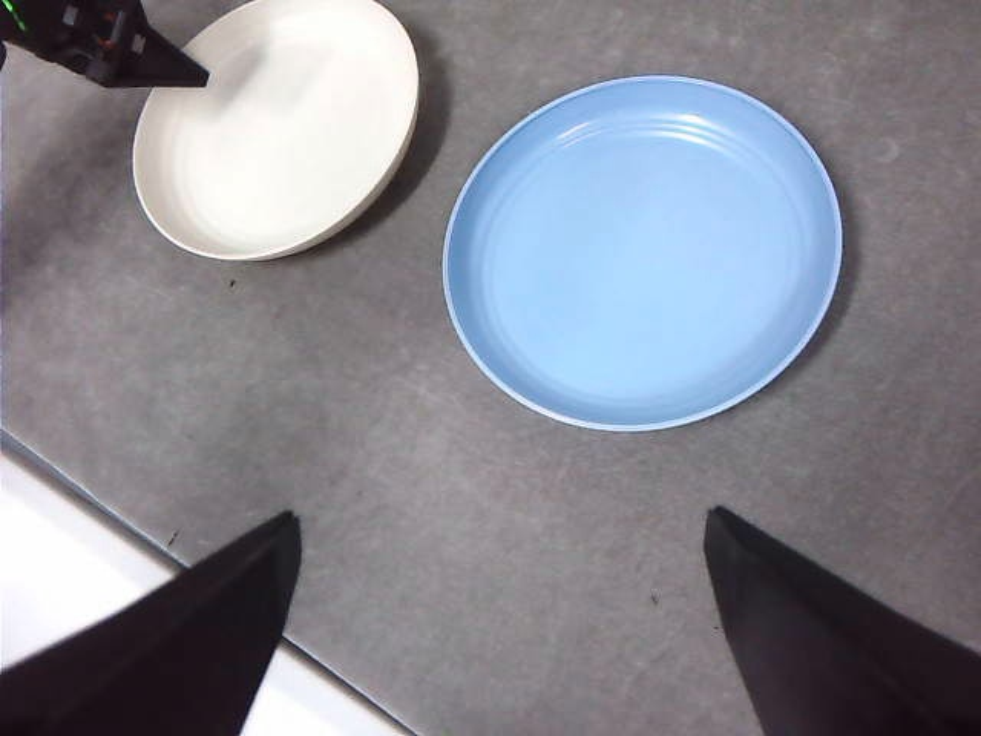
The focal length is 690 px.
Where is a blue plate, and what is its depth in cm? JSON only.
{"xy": [641, 256], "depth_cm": 37.1}
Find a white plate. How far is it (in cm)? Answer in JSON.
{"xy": [253, 164], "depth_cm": 46.1}
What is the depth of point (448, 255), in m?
0.379
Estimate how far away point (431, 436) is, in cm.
37.3
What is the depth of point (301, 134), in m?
0.456
